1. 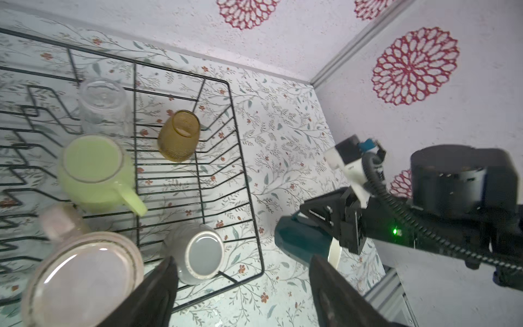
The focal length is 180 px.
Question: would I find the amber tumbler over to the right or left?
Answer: left

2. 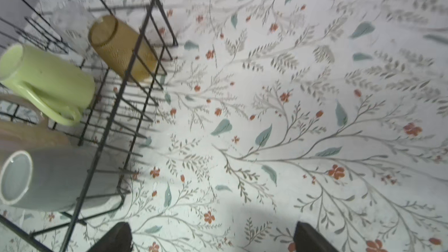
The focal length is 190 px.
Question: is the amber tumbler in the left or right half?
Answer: left

